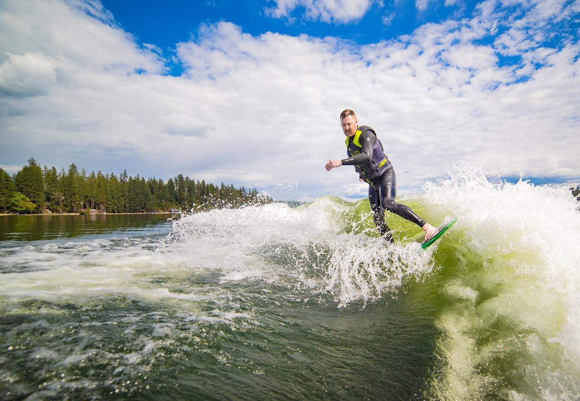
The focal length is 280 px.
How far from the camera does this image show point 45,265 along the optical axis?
222 inches

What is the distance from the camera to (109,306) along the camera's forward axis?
349 centimetres

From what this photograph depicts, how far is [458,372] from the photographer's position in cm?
237

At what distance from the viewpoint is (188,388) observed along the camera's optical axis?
201 centimetres

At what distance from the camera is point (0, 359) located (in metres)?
2.18

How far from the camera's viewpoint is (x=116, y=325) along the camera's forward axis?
115 inches

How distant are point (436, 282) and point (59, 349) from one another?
204 inches

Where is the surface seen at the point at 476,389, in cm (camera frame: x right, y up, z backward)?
(146, -148, -218)

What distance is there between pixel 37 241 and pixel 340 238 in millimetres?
11531

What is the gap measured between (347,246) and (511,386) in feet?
15.8

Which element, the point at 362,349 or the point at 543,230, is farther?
the point at 543,230

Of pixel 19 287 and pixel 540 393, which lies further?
pixel 19 287

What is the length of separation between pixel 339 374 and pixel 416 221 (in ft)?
14.2

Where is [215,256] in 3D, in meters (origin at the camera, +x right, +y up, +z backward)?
(-1.98, -1.48, -7.36)

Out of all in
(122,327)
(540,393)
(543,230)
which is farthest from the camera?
(543,230)

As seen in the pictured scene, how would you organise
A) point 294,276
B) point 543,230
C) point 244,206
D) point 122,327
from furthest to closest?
point 244,206, point 294,276, point 543,230, point 122,327

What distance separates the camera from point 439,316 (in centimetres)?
354

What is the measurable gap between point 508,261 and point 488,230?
29.3 inches

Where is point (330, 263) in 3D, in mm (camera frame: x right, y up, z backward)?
(945, -1461, -6488)

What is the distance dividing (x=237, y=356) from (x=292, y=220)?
40.2 ft

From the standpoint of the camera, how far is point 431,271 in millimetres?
5375

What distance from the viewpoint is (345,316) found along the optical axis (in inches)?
144

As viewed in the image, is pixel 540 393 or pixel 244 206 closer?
pixel 540 393
